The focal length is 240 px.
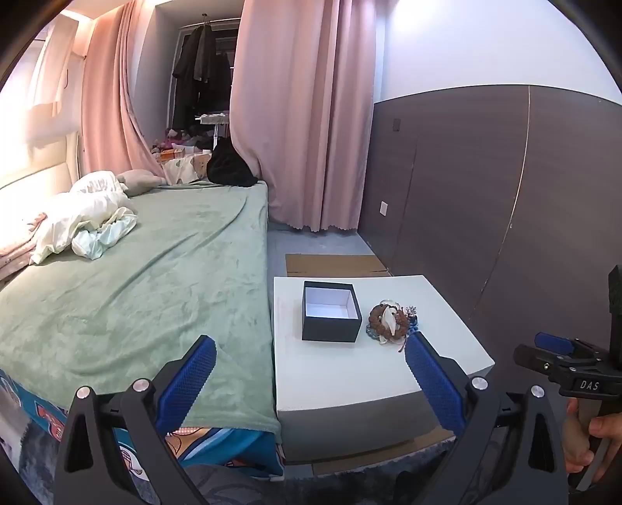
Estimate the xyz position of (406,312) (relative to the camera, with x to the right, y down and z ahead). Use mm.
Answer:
(226, 110, 526)

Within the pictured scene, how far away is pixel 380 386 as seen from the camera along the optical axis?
13.76 inches

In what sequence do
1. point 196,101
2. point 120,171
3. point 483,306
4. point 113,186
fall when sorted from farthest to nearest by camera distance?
1. point 196,101
2. point 120,171
3. point 113,186
4. point 483,306

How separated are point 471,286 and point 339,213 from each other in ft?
4.37

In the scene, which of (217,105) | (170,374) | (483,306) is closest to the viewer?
(170,374)

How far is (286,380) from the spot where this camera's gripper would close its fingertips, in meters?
0.27

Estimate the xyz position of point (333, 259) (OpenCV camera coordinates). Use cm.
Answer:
(16.2, -4.5, 169.8)

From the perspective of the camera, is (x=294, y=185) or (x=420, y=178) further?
(x=294, y=185)

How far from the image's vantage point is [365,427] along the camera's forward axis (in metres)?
0.38

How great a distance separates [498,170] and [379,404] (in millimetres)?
896

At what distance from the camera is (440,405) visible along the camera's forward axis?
7.1 cm

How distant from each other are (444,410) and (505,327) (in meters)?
0.89

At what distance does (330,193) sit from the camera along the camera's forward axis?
73.71 inches

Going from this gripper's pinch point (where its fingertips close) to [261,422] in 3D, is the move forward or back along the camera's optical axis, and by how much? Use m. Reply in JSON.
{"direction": "forward", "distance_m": 0.152}

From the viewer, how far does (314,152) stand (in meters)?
1.69

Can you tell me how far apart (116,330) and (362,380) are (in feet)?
1.63

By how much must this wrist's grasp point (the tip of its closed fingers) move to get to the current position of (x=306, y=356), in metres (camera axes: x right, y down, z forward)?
(-0.008, 0.125, 0.272)

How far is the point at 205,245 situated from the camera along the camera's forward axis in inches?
29.26

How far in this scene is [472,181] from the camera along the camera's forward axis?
0.80m

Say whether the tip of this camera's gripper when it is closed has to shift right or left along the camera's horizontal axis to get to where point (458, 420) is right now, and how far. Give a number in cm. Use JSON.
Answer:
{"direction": "right", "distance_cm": 5.0}

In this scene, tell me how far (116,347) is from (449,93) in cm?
155.2

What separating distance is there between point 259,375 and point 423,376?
328 millimetres

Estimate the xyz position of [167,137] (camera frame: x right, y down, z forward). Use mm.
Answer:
(-1630, -1467, 2068)

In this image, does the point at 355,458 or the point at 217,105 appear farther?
the point at 217,105

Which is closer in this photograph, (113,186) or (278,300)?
(278,300)

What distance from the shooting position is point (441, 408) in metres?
0.07

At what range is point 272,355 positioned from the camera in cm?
41.3
